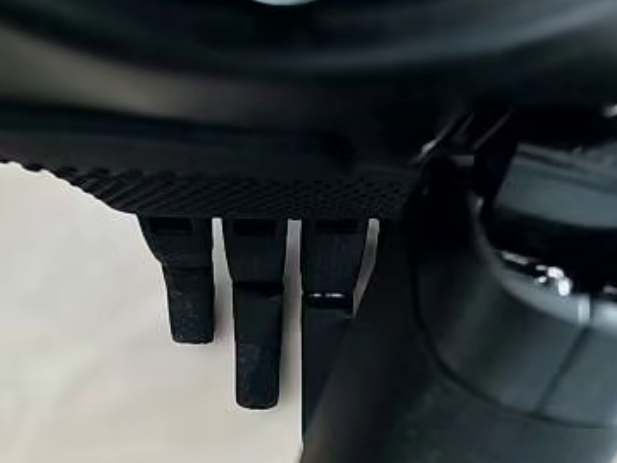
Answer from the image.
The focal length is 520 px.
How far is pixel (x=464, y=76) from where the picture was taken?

Around 4.9 cm

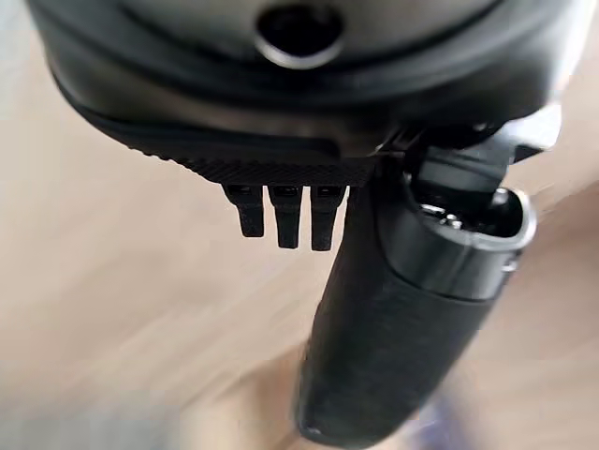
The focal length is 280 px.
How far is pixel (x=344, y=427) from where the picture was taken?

Around 10.6 cm

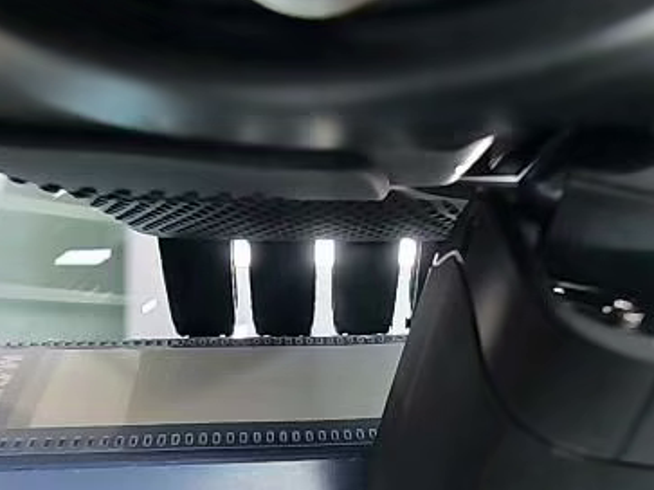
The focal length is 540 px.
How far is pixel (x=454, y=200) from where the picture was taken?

Around 8.6 cm

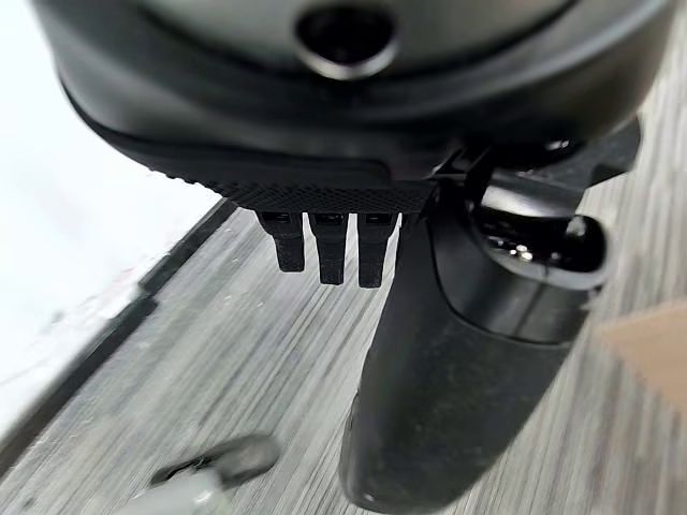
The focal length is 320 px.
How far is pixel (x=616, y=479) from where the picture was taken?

Around 62.4 cm

